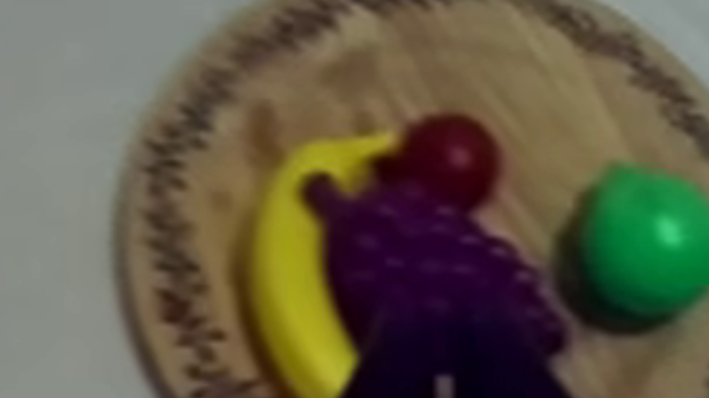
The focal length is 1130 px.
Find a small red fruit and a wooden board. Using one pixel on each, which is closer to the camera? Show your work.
Small red fruit: pixel (443, 161), depth ≈ 51.8 cm
Wooden board: pixel (387, 42), depth ≈ 60.2 cm
Comparison: 51.8 < 60.2
Closer: small red fruit
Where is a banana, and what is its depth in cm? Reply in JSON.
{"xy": [300, 326], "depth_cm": 46.5}
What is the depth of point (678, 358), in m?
0.533
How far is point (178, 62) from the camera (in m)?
0.578
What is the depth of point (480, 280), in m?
0.486
